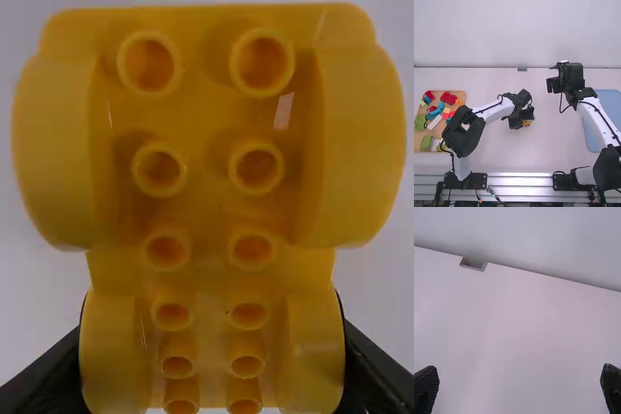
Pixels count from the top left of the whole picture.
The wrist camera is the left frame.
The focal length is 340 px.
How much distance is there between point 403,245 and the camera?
0.14 m

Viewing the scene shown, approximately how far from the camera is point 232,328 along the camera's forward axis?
7.6 centimetres

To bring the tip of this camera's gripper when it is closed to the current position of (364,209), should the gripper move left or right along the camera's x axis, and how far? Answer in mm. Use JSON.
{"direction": "right", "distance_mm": 24}

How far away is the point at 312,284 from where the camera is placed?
7.2 centimetres

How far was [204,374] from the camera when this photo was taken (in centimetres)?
8.1

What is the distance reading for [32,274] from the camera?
14.8 cm

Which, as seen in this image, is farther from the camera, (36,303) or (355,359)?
(36,303)

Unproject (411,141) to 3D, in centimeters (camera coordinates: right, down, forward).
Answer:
(7.4, -2.4, 12.0)

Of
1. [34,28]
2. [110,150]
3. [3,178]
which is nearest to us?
[110,150]

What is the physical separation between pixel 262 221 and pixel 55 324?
134 mm

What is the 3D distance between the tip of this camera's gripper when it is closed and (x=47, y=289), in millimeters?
91

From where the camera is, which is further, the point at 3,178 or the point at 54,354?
the point at 3,178

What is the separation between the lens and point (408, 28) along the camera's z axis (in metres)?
0.11

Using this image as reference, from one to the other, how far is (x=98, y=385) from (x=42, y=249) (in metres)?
0.09

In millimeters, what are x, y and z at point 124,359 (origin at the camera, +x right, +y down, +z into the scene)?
(-17, 32, 69)

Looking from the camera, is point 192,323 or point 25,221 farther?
point 25,221

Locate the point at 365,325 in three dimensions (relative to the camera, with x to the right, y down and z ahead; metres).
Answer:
(0.072, 0.054, 0.152)

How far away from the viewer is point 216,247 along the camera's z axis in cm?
6.8

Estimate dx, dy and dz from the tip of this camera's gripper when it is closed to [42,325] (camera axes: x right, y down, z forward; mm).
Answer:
(-79, 21, 64)

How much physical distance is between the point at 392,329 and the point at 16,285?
171mm

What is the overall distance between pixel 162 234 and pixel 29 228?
99mm

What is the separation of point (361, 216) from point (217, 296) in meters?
0.03

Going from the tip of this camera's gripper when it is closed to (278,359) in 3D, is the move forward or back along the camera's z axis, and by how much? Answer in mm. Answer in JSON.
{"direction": "back", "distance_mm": 21}

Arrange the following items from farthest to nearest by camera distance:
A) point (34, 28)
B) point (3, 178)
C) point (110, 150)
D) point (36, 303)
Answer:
point (36, 303), point (3, 178), point (34, 28), point (110, 150)

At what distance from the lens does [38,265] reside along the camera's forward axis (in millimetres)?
146

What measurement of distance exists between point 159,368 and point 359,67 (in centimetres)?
6.3

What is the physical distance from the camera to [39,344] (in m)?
0.16
